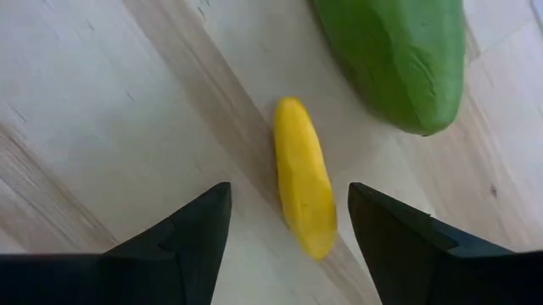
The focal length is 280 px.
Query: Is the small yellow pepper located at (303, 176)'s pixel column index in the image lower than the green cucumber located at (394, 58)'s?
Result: yes
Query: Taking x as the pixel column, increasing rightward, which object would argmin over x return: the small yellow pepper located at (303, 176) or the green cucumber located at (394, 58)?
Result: the small yellow pepper
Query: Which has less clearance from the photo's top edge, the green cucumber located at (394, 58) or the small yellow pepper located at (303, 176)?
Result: the green cucumber
